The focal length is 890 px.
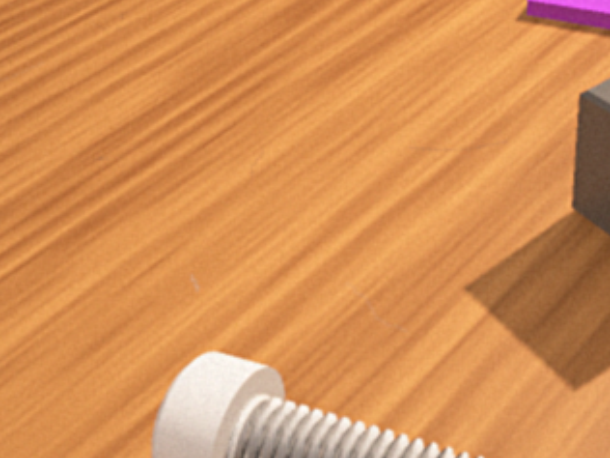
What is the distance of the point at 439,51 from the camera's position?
25.4cm

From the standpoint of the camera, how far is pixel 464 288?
184mm

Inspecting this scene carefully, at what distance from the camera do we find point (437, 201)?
206 millimetres

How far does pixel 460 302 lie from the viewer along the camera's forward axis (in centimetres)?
18.2

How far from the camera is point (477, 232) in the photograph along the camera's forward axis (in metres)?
0.196

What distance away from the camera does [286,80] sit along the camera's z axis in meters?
0.254

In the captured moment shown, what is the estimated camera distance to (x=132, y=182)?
0.229 m

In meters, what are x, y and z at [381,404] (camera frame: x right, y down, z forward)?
(0.014, 0.033, 0.166)

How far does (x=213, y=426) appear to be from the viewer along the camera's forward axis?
140 millimetres

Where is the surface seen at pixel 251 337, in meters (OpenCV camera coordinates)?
(-0.011, 0.022, 0.184)

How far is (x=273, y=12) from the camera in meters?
0.284

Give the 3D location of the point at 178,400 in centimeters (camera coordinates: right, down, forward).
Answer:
(-2.0, 2.7, 14.4)
